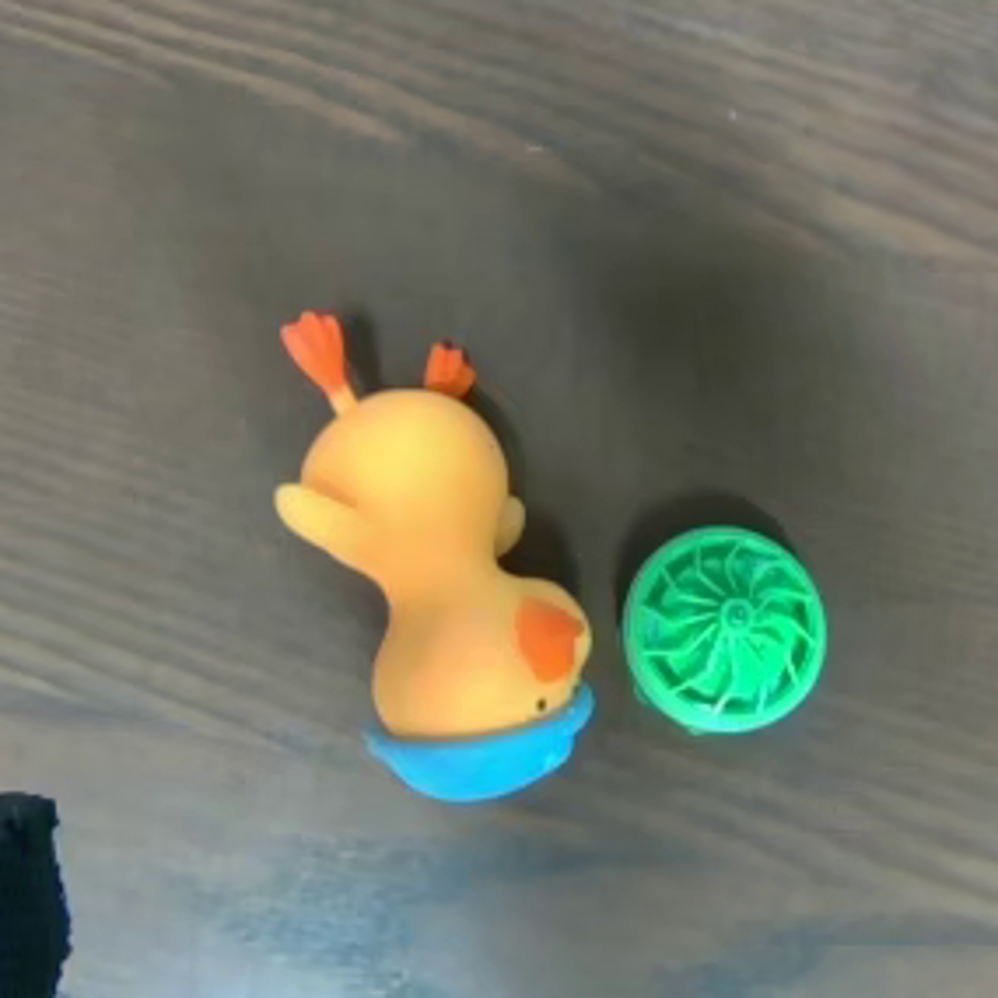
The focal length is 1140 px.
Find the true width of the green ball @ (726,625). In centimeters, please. About 5.0 centimeters.
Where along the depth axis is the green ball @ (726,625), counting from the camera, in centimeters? Somewhere near 28.1 centimeters.
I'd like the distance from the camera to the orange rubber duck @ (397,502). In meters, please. 0.268 meters from the camera.
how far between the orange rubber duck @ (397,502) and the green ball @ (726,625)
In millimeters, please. That's roughly 86 millimeters.
